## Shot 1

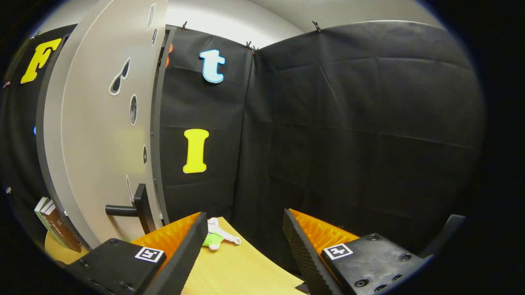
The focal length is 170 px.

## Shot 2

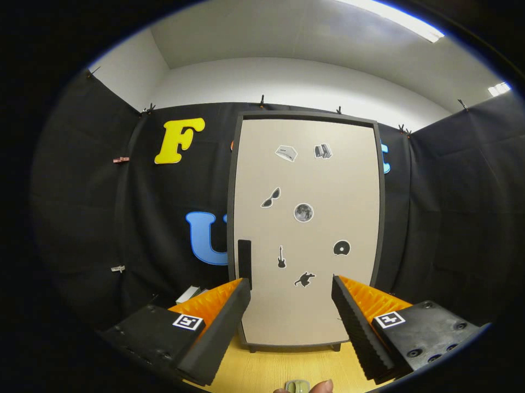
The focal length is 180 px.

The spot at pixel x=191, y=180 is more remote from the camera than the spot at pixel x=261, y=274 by 508mm.
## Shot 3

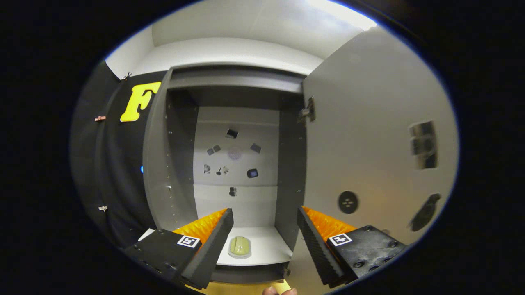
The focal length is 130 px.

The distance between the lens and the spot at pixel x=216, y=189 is 497mm.
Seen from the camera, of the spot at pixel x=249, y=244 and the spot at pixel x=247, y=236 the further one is the spot at pixel x=247, y=236.
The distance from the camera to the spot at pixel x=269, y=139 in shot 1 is 957mm.
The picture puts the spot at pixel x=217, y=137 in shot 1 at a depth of 947mm.
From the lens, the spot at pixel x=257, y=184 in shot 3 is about 537mm away.
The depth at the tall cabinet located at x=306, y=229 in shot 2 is 391mm.
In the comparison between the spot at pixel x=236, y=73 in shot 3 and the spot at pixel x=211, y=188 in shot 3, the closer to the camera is the spot at pixel x=236, y=73 in shot 3.
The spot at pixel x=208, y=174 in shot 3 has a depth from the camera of 496mm.
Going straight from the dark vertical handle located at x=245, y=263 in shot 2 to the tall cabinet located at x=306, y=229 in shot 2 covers 172mm.
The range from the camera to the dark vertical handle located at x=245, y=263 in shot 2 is 396mm.
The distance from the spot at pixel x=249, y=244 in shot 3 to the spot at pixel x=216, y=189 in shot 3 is 282mm.
